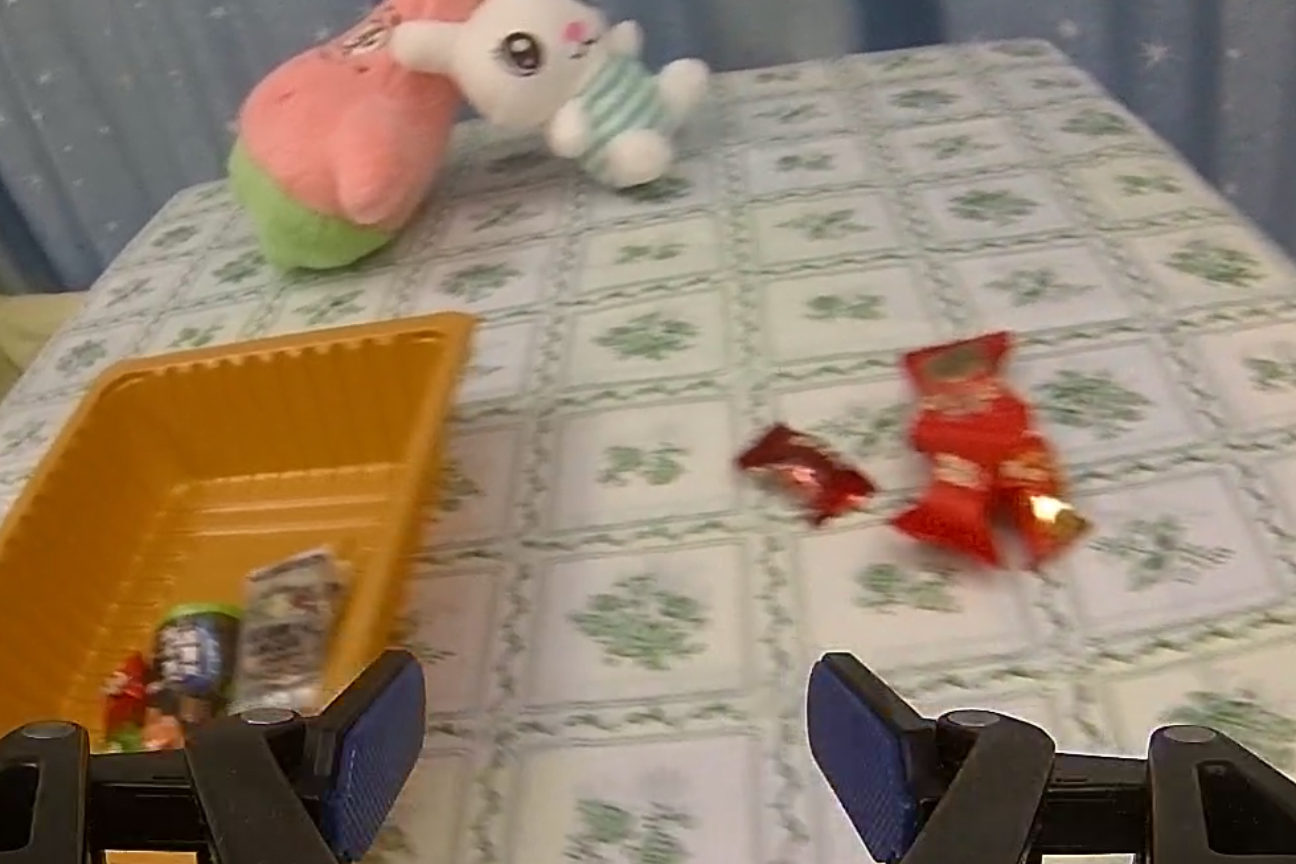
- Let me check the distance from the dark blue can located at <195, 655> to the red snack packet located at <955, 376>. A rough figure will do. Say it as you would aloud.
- thirty-two centimetres
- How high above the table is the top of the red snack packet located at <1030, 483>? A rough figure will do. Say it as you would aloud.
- two centimetres
